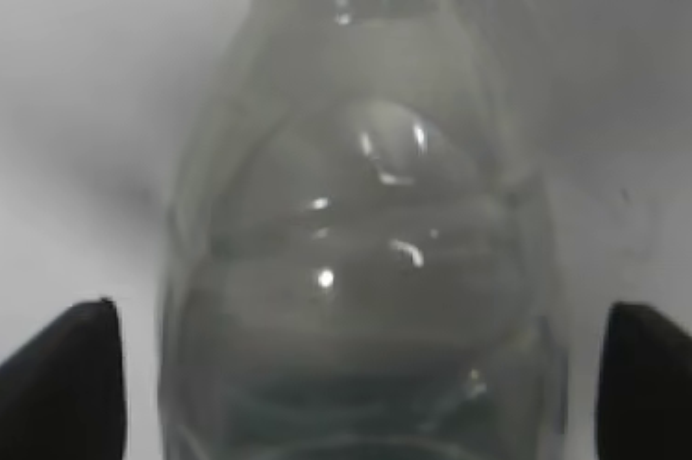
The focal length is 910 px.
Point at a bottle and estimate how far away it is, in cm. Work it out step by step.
Location: (365, 268)
Opposite edges: (173, 197), (544, 197)
Span in the image = 544 - 173 = 371 px
True span ≈ 6.5 cm
Depth = focal length · true span / span in the image = 910 · 6.5 / 371 = 15.9 cm
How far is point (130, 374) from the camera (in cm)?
17.1
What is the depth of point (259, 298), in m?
0.151
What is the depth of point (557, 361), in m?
0.168
